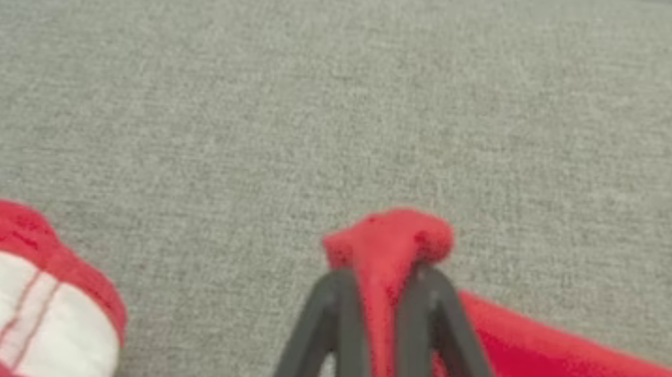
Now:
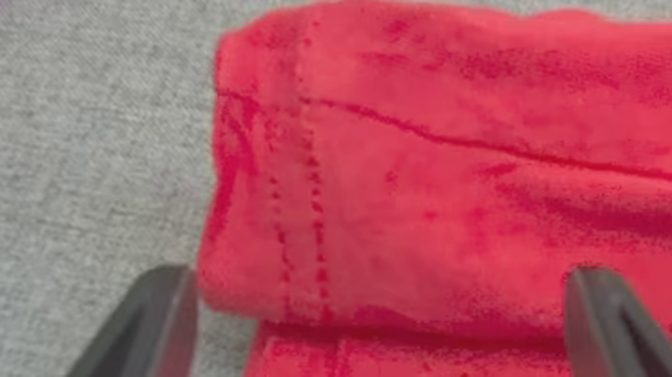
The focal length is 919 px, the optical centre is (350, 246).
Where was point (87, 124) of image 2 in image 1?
out of view
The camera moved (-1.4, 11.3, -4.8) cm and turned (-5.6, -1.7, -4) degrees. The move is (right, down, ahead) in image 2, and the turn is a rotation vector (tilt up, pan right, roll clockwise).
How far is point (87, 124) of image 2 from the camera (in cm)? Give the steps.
In image 1: out of view, so can't triangulate
Depth by eye: about 15.5 cm
